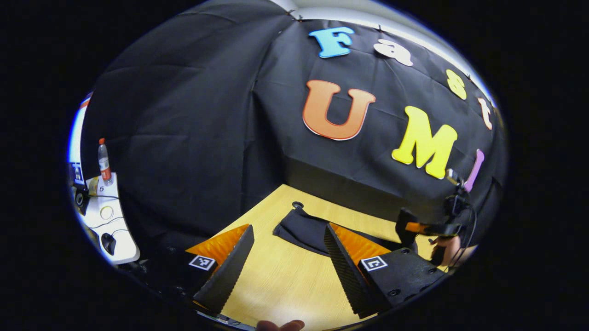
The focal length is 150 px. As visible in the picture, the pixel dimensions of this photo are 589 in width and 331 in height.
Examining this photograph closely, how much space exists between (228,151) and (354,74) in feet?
2.456

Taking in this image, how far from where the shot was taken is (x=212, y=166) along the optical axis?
0.630 metres

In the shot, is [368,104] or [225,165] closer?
[368,104]

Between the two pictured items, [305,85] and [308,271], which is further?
[305,85]

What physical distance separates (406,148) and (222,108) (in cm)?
85.4

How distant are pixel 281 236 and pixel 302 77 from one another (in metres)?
0.774

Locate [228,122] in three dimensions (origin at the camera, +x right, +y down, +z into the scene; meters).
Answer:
(-0.308, -0.248, 0.610)

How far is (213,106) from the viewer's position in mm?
522

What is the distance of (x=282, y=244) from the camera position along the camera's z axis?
395 millimetres

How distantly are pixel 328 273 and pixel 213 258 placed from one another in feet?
1.263

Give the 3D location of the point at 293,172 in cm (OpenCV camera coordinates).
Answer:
(-0.2, 2.3, 74.2)

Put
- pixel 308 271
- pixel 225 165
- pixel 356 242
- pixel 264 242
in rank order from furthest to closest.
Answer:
pixel 225 165 → pixel 264 242 → pixel 308 271 → pixel 356 242

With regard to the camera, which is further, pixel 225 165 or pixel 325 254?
pixel 225 165

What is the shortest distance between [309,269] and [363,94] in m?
0.780

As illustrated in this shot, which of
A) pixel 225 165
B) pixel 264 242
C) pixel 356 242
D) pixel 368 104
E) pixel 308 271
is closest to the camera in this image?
pixel 356 242

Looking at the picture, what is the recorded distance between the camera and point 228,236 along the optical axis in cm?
10.7

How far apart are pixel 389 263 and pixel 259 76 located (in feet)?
2.786

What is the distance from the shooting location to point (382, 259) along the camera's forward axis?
6.1 centimetres

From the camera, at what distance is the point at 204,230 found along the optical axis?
0.669 meters

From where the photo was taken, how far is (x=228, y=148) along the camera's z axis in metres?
0.665

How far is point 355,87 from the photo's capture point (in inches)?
21.04

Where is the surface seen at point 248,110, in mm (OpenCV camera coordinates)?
(-228, -332, 662)

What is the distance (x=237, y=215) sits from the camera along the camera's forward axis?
82.6 centimetres
